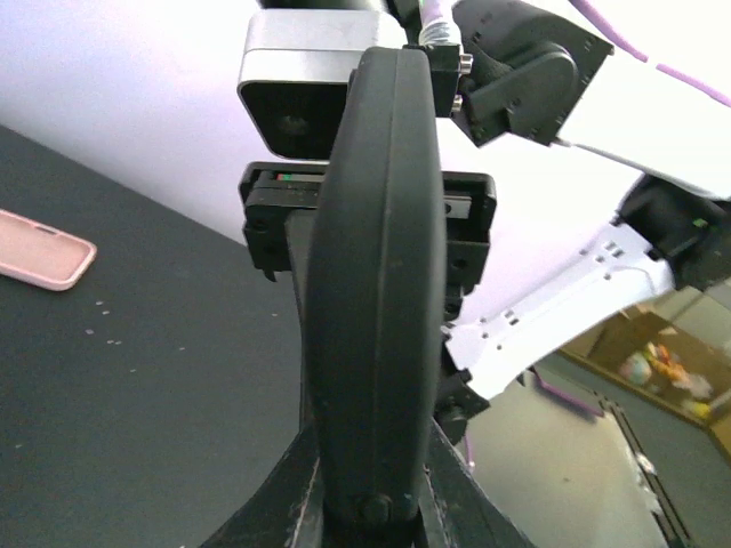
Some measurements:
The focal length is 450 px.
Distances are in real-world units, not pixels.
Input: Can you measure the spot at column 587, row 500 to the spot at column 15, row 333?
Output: 72 cm
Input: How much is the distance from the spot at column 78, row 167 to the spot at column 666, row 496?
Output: 104 cm
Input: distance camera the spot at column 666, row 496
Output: 74 cm
